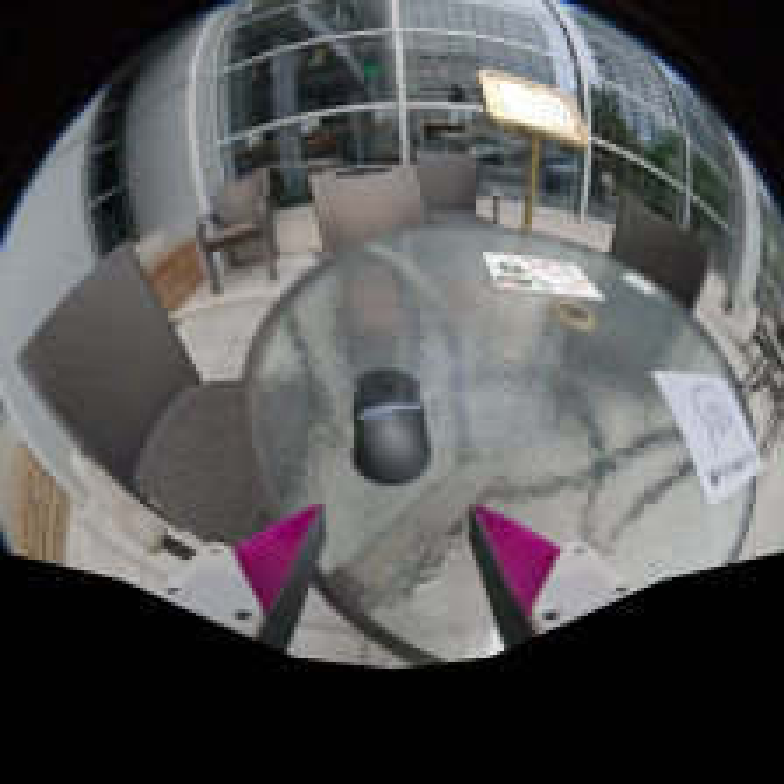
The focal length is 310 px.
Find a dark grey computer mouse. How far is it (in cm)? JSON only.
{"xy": [386, 428], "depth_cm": 23.1}
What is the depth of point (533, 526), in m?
0.204
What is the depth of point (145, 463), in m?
0.649
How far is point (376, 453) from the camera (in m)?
0.229
